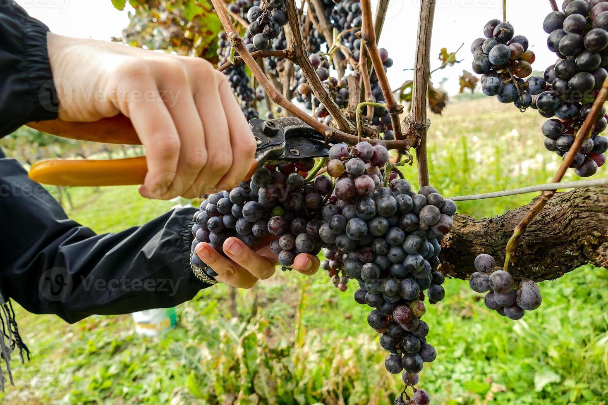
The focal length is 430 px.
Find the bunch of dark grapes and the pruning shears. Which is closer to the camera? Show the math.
Bunch of dark grapes: pixel (261, 213), depth ≈ 34.5 cm
Pruning shears: pixel (134, 170), depth ≈ 26.9 cm
Compare the depths: 26.9 < 34.5
Answer: pruning shears
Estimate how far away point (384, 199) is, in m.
0.297
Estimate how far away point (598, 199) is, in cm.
28.1
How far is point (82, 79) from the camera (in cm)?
24.7
